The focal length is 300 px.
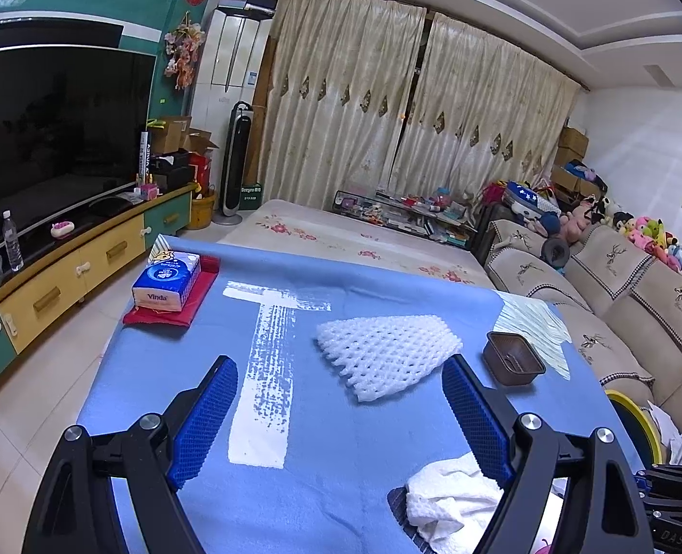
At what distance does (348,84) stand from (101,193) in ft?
6.994

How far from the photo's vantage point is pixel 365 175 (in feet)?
8.785

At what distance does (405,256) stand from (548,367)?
5.488 ft

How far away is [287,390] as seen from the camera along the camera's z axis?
22.2 cm

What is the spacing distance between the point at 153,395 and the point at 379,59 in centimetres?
285.5

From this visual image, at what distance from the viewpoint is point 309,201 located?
273.7 cm

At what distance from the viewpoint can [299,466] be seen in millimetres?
167

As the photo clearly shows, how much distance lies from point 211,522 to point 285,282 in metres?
0.263

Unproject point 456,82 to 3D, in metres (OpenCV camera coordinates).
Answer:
(1.045, -1.770, 2.137)

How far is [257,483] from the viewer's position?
14.9 centimetres

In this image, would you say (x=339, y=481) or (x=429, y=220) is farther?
(x=429, y=220)

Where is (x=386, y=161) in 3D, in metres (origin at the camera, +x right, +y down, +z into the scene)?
(0.426, -1.085, 2.626)

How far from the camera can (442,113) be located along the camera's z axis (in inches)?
91.45

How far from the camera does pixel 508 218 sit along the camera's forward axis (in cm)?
206.7

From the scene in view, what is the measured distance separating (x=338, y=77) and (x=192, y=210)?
5.530ft

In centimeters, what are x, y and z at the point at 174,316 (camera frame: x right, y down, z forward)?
(-15.7, 3.7, 24.9)

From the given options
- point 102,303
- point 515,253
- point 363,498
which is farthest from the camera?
point 515,253

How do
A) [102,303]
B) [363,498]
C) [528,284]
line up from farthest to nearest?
[528,284]
[102,303]
[363,498]

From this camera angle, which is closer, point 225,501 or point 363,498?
point 225,501

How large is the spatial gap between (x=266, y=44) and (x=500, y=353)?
2.655 meters

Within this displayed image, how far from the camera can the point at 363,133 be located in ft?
8.191

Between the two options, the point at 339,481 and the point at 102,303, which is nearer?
the point at 339,481

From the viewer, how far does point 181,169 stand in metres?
1.664
